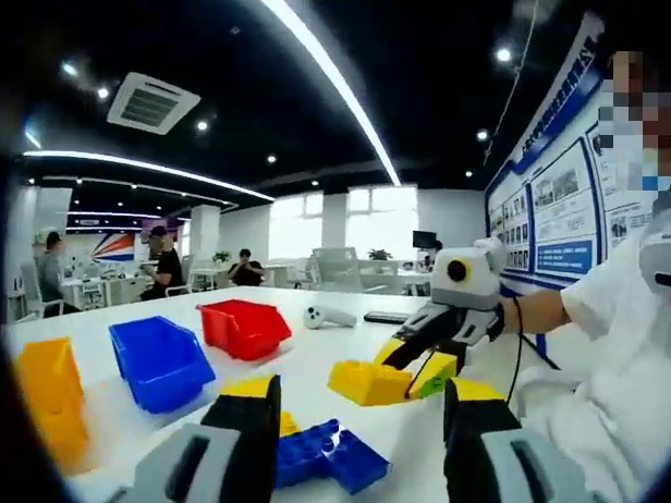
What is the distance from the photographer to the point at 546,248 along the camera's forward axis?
1.490 meters

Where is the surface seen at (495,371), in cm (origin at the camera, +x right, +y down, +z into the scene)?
(24.2, 17.9, 25.2)

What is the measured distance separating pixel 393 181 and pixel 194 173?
3825 mm

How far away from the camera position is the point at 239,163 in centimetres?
380.5

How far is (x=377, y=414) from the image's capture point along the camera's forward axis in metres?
0.203

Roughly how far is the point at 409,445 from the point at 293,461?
0.384ft

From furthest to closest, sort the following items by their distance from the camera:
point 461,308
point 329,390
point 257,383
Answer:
point 329,390
point 461,308
point 257,383

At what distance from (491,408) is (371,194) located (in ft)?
16.750

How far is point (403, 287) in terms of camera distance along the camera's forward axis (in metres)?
2.239

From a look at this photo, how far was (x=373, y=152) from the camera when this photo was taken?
374.4cm

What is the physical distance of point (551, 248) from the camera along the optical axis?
54.25 inches

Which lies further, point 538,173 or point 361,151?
point 361,151

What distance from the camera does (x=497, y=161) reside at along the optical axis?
2925mm

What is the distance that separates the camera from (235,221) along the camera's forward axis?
5961mm

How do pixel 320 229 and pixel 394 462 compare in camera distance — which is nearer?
pixel 394 462

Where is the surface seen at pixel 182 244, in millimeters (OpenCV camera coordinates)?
(-4362, -311, 5504)

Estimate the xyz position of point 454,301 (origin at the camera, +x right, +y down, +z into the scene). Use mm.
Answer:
(129, 52, 222)

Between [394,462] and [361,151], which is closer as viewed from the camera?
[394,462]

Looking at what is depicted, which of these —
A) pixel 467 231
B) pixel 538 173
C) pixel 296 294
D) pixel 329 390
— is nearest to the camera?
pixel 329 390

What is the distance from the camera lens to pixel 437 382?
0.138 meters

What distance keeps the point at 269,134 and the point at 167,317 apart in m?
3.173

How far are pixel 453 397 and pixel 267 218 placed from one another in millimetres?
5952

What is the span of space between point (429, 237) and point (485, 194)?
157.2 centimetres
